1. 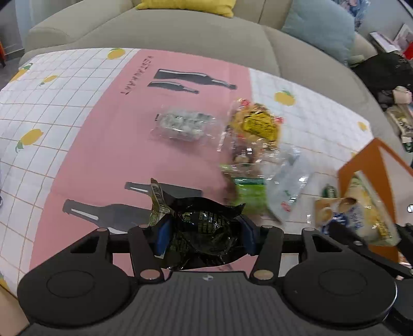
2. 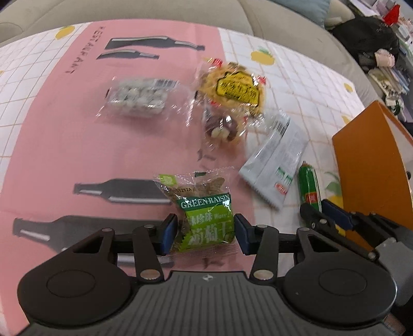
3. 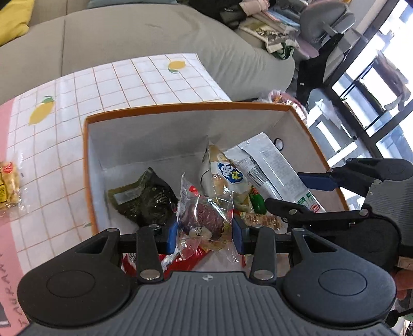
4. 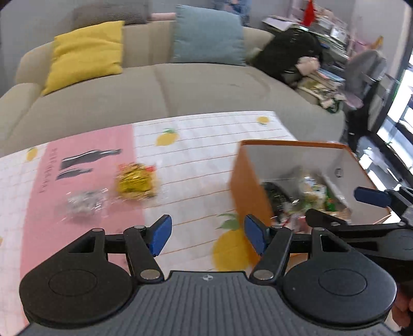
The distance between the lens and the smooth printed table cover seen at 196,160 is 45.1 centimetres.
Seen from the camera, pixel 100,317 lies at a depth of 3.6 centimetres.
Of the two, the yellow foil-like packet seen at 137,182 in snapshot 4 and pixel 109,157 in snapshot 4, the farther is pixel 109,157 in snapshot 4.
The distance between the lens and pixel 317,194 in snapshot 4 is 33.8 centimetres.
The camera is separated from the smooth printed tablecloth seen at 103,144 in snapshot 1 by 25.4 centimetres.
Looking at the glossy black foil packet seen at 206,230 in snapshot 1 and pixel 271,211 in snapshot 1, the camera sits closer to the glossy black foil packet seen at 206,230 in snapshot 1.
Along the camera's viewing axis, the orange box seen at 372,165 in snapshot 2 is 19.2 centimetres out.
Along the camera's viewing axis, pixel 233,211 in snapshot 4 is 36.5 centimetres out.
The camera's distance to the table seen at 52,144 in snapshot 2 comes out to 16.3 centimetres.
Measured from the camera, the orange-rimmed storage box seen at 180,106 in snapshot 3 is 20.2 centimetres away.
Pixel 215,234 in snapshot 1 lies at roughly 13.1 centimetres from the camera.
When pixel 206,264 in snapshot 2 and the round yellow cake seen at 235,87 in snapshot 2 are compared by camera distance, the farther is the round yellow cake seen at 235,87 in snapshot 2.
